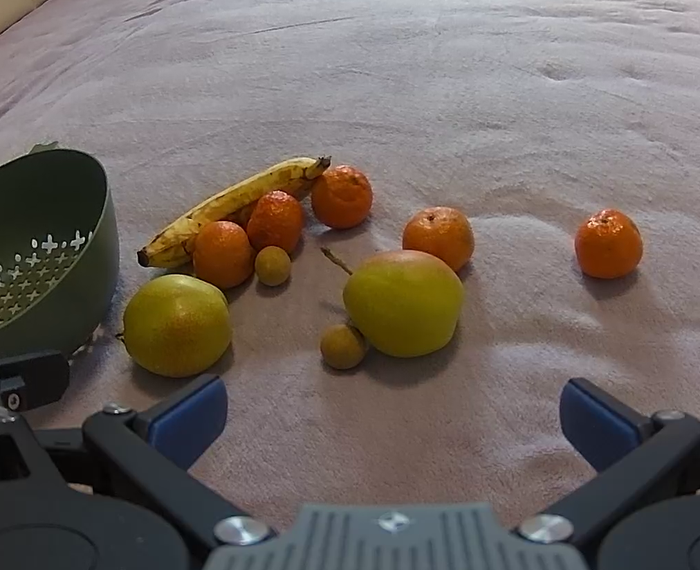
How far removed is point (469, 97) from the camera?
1.623 feet

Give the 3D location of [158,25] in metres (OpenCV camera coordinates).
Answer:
(-0.351, -0.453, 0.801)

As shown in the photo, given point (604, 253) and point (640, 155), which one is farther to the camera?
point (640, 155)

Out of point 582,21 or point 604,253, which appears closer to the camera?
point 604,253

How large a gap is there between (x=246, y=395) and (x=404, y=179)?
0.713 ft

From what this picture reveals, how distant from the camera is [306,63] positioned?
59.7 cm

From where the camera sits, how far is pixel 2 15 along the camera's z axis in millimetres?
1065

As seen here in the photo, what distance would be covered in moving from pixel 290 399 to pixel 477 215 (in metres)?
0.194

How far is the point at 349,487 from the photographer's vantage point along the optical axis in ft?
0.832

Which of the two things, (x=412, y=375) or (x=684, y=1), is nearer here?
(x=412, y=375)

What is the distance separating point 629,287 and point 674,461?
0.279 meters

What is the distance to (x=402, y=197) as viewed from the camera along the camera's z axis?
403mm

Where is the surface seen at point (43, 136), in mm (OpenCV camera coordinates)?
(-400, -183, 567)

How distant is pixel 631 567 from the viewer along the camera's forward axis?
4.7 cm

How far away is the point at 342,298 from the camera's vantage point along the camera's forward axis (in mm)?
309

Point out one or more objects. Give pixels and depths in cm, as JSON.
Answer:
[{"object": "banana", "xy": [237, 204], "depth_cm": 38.8}, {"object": "bedspread", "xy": [472, 69], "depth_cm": 53.8}, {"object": "green colander", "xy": [99, 235], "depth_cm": 30.1}]

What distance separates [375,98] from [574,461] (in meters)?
0.405

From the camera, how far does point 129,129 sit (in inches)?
21.20
